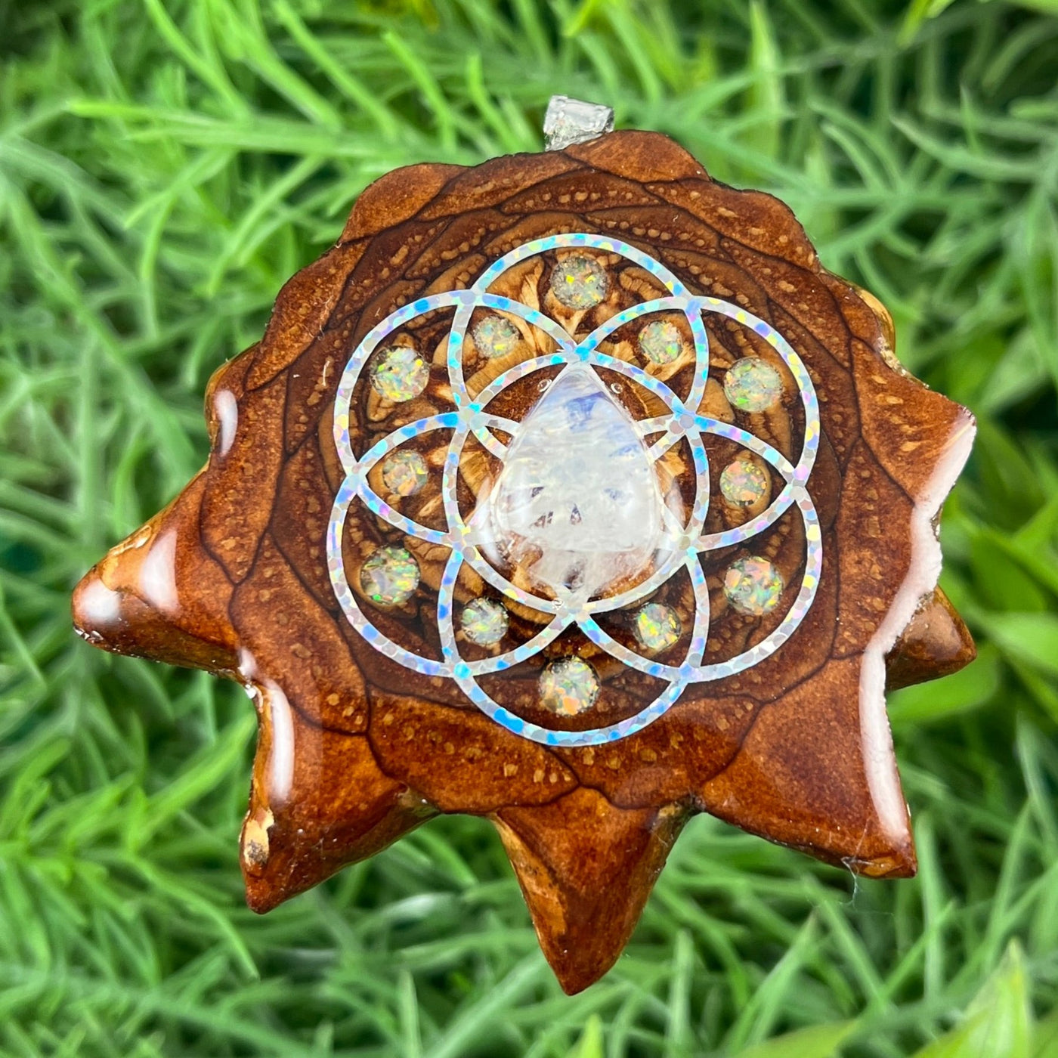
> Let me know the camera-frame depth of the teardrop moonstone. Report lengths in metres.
0.089 m.
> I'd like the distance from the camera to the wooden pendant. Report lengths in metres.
0.088 m.
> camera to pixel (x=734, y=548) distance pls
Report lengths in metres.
0.090 m.
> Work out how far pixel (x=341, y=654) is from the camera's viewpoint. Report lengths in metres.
0.089 m.
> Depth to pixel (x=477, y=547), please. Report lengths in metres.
0.089 m.
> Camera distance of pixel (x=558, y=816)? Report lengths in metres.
0.089 m.
